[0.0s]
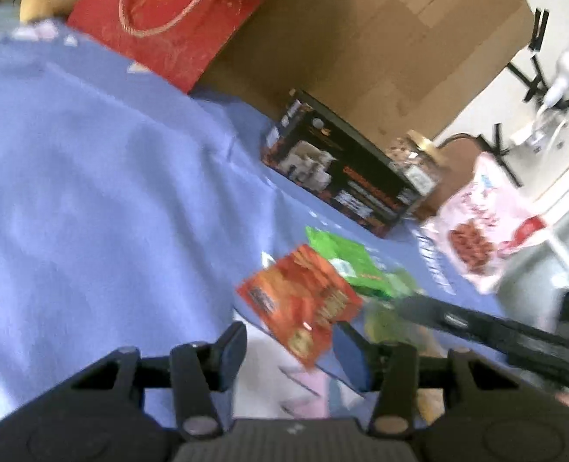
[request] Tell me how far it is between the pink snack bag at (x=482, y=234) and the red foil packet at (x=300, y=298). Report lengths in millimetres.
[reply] The distance of the pink snack bag at (x=482, y=234) from the red foil packet at (x=300, y=298) is about 530 millimetres.
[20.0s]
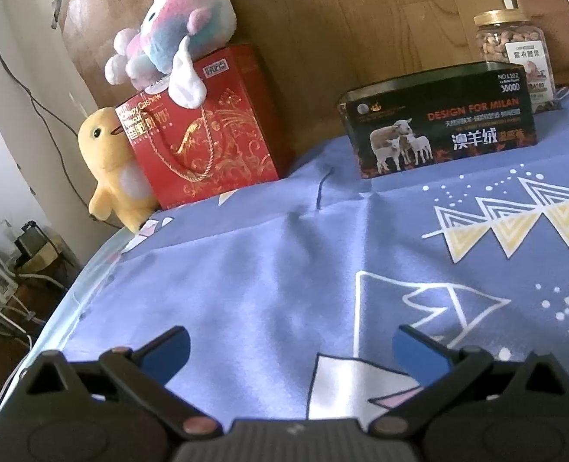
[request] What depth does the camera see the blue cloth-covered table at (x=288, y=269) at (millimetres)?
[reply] The depth of the blue cloth-covered table at (x=288, y=269) is 239 millimetres.
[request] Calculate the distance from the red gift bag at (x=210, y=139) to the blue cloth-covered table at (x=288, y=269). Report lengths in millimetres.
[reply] The actual distance between the red gift bag at (x=210, y=139) and the blue cloth-covered table at (x=288, y=269) is close to 234 millimetres.
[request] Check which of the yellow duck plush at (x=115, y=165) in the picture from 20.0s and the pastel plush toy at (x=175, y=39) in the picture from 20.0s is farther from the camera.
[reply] Of the yellow duck plush at (x=115, y=165) in the picture from 20.0s and the pastel plush toy at (x=175, y=39) in the picture from 20.0s, the one sitting further away is the yellow duck plush.
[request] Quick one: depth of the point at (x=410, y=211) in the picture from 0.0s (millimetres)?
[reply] The point at (x=410, y=211) in the picture from 0.0s lies at roughly 408 millimetres from the camera.
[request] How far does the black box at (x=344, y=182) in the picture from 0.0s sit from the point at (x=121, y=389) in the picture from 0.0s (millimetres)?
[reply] The point at (x=121, y=389) in the picture from 0.0s and the black box at (x=344, y=182) in the picture from 0.0s are 341 millimetres apart.
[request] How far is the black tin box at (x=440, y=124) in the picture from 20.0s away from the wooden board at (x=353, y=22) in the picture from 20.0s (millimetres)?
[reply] The black tin box at (x=440, y=124) in the picture from 20.0s and the wooden board at (x=353, y=22) in the picture from 20.0s sit about 248 millimetres from each other.
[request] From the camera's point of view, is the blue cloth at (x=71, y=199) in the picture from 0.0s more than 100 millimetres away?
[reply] Yes
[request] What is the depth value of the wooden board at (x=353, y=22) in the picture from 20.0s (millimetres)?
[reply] The wooden board at (x=353, y=22) in the picture from 20.0s sits 400 millimetres from the camera.
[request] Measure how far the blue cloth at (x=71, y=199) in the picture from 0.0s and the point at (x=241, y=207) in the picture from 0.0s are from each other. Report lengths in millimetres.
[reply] The distance separating the blue cloth at (x=71, y=199) in the picture from 0.0s and the point at (x=241, y=207) in the picture from 0.0s is roughly 135 millimetres.
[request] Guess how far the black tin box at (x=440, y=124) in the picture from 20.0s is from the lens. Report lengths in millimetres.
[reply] In camera coordinates, the black tin box at (x=440, y=124) in the picture from 20.0s has a depth of 273 millimetres.
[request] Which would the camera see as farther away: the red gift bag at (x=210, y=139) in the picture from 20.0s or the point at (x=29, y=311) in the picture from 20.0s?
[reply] In terms of distance to the camera, between the red gift bag at (x=210, y=139) in the picture from 20.0s and the point at (x=29, y=311) in the picture from 20.0s the larger belongs to the point at (x=29, y=311) in the picture from 20.0s.
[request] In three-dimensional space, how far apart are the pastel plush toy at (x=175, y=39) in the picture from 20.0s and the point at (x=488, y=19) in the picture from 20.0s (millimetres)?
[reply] From the pastel plush toy at (x=175, y=39) in the picture from 20.0s to the point at (x=488, y=19) in the picture from 20.0s it is 401 millimetres.
